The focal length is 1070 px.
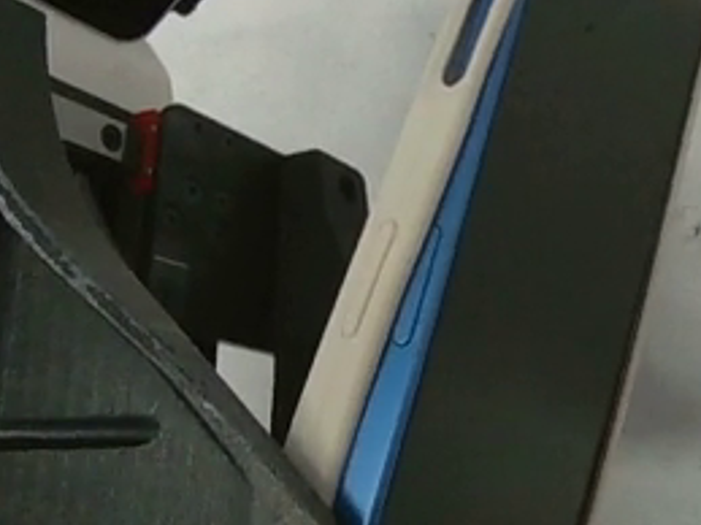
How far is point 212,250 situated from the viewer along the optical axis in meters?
0.227

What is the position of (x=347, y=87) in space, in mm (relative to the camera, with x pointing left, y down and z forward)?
(0, -57, 349)

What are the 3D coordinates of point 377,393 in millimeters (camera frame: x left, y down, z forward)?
(-4, 17, 142)

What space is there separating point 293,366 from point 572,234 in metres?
0.081

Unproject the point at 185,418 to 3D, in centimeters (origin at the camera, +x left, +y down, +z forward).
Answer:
(2.0, 1.9, 13.8)

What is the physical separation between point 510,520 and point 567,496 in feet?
0.050

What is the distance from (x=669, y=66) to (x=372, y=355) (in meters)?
0.078

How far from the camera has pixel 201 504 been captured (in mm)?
135

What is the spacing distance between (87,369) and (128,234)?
0.076 m

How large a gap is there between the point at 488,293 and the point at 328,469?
0.033 metres

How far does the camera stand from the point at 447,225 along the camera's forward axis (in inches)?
5.69

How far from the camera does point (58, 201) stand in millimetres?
155

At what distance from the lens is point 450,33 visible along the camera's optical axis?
0.152 meters

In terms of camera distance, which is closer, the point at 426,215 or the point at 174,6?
the point at 426,215

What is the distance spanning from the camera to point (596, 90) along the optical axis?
0.164 m

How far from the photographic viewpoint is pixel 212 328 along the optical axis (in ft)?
0.735

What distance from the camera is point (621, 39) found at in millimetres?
167

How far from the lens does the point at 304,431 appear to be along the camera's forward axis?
0.478 ft
